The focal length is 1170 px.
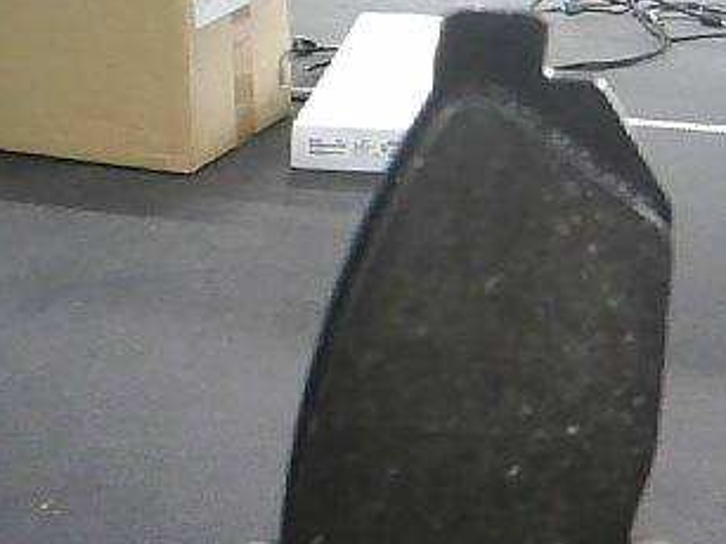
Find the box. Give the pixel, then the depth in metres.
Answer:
[24, 31], 1.127 metres

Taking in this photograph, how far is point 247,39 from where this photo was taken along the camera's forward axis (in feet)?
3.935

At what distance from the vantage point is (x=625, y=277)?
11.1 centimetres

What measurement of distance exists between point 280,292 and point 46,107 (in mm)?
397

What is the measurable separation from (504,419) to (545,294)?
0.012 meters

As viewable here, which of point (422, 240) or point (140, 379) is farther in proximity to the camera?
point (140, 379)

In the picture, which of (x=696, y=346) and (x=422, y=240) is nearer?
(x=422, y=240)

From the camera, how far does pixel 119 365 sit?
0.771 m

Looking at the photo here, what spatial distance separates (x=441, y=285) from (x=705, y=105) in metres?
1.383

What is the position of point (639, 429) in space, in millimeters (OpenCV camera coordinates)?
(27, 15, 112)

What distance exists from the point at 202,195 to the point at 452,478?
0.985m

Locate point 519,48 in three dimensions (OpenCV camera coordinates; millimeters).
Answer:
(15, -21, 110)

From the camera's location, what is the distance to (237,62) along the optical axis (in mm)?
1189

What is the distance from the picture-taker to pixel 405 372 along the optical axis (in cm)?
10.9

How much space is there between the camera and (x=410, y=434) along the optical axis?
11.0cm

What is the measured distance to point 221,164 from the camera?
116.6 centimetres

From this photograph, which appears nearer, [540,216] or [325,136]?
[540,216]

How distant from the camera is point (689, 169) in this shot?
1.173 meters
